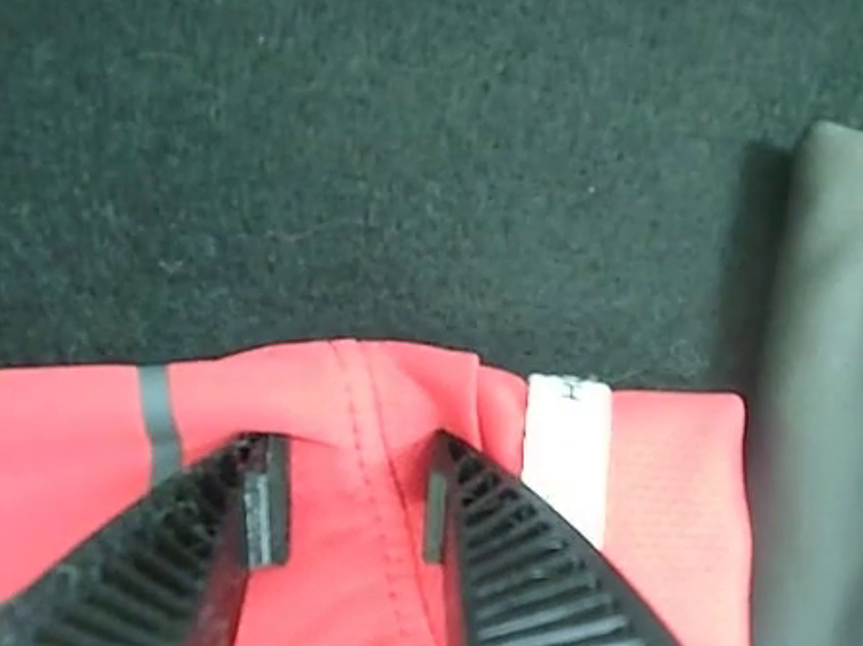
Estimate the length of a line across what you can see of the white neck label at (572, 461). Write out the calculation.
True size: about 1.2 cm
Endpoints: (525, 459), (608, 463)
Apparent size = sqrt((608 - 525)^2 + (463 - 459)^2) = 83 px
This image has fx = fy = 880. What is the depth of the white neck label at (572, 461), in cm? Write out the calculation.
Distance from the camera = focal length * true size / apparent size = 880 * 1.2 / 83 = 12.7 cm
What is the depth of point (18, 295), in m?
0.13
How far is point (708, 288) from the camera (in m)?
0.13
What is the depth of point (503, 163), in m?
0.13
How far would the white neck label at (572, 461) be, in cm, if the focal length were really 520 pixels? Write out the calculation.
Distance from the camera = focal length * true size / apparent size = 520 * 1.2 / 83 = 7.5 cm
